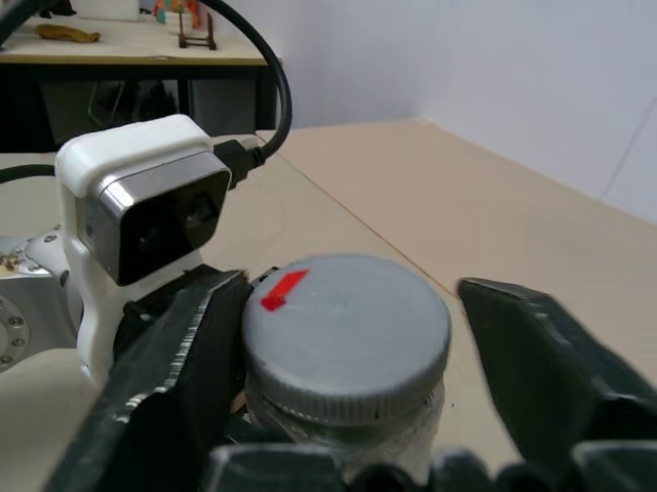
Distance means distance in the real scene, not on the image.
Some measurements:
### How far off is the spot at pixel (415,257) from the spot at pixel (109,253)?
32.7 centimeters

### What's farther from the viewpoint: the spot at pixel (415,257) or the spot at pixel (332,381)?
the spot at pixel (415,257)

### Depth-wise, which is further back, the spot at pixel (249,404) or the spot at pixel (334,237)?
the spot at pixel (334,237)

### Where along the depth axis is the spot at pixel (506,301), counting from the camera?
8.0 centimeters

